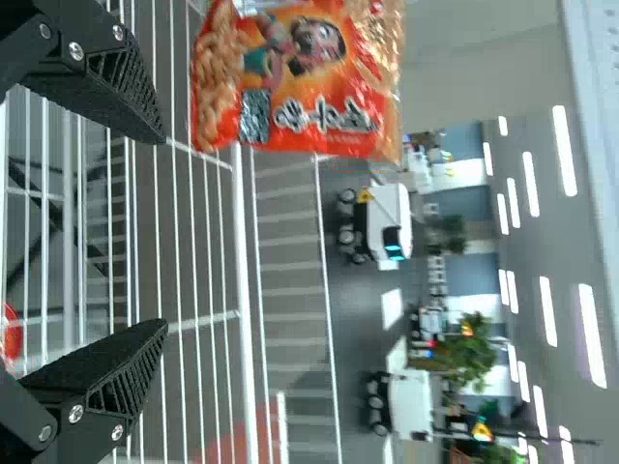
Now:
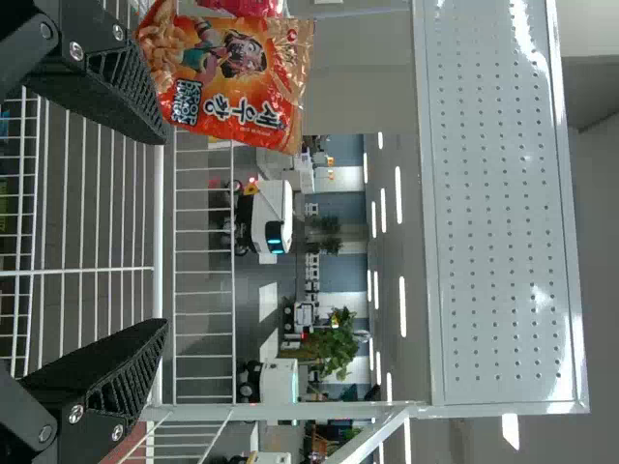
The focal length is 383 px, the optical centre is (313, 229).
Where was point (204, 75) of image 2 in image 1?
[271, 80]
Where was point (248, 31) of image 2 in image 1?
[318, 13]
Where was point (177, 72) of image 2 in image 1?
[241, 83]
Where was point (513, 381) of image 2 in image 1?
out of view
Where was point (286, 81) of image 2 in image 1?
[374, 67]
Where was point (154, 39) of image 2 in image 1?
[213, 48]
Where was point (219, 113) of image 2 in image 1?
[292, 123]
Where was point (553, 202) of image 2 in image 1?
out of view
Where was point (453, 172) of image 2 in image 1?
out of view
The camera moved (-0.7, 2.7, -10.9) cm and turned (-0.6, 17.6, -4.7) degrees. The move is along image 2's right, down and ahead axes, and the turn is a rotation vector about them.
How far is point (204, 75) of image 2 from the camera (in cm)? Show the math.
In image 1: (271, 80)
Lens distortion: small
Without the rotation = (271, 80) rotated by (0.6, -17.6, 4.7) degrees = (158, 55)
Disparity in x = 158 − 204 = -46 px
Pixels from centre = 158 − 313 = -155 px
Depth = (focal length × move right − pixels from centre × move ahead) / disparity = (383 × (-0.7) − (-155) × (-10.9)) / (-46) = (-268.1 − 1689.5) / (-46) = -1957.6 / (-46) = 42.6 cm
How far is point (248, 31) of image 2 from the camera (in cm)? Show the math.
In image 1: (318, 13)
Lens distortion: small
Without the rotation = (318, 13) rotated by (0.6, -17.6, 4.7) degrees = (216, -4)
Disparity in y = -4 − 31 = -35 px
Pixels from centre = -4 − 229 = -233 px
Depth = (focal length × move down − pixels from centre × move ahead) / disparity = (383 × 2.7 − (-233) × (-10.9)) / (-35) = (1034.1 − 2539.7) / (-35) = -1505.6 / (-35) = 43.0 cm
